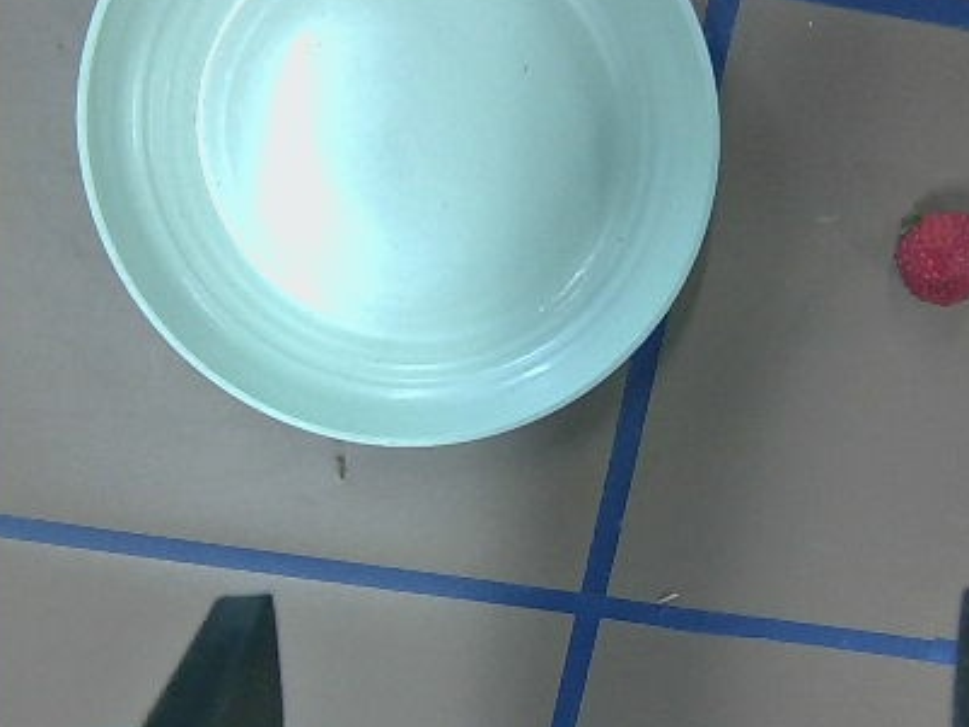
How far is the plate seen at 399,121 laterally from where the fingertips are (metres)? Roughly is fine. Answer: Something like 0.06 m to the left.
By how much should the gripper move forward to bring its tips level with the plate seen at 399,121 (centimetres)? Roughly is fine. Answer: Estimated 23 cm.
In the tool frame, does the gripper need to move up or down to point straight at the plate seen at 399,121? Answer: Shift up.
